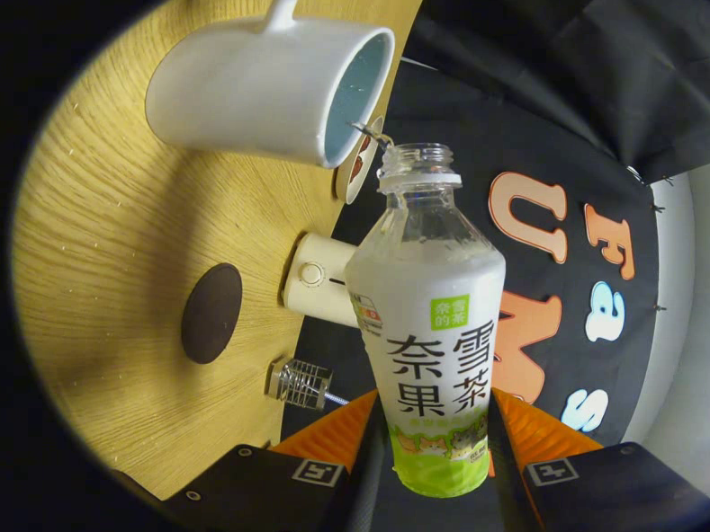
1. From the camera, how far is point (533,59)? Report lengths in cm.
Roughly 62.2 centimetres.
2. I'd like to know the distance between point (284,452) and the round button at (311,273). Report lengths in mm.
It's about 287 millimetres.
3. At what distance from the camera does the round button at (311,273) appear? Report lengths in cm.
I'd estimate 36.6 centimetres.
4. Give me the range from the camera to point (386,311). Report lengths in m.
I'd say 0.088 metres.
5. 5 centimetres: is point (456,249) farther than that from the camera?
Yes
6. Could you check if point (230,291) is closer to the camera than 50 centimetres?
Yes
